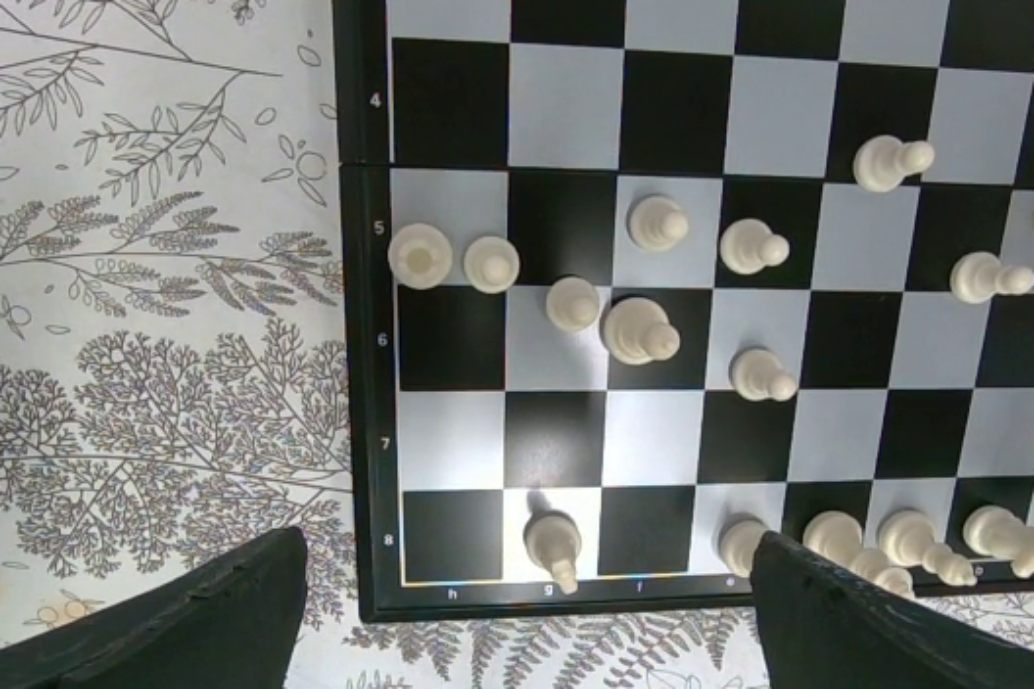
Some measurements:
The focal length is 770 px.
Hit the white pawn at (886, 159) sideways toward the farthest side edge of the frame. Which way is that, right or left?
Left

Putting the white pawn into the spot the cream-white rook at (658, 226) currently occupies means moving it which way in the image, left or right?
Left

